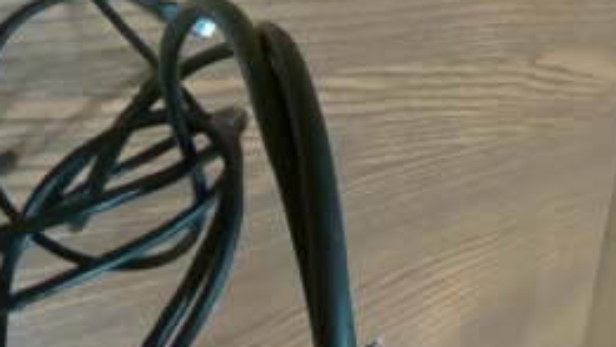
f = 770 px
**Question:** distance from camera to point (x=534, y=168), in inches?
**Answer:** 29.3 in

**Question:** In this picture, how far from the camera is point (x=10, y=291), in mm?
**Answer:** 357 mm

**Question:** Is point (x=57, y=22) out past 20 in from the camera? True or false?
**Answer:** False

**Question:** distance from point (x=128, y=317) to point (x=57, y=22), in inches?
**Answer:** 6.6 in

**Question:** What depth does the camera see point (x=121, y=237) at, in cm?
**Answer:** 41.1 cm

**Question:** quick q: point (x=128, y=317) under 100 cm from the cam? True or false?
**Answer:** True

